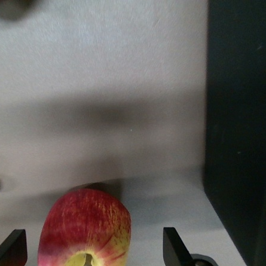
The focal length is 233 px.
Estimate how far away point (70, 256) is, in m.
0.15
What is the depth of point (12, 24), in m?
0.16
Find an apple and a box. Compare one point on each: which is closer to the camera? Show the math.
Apple: pixel (84, 239), depth: about 14.7 cm
Box: pixel (252, 137), depth: about 12.1 cm
Depths: 12.1 < 14.7
Closer to the camera: box
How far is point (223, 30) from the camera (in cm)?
14.6
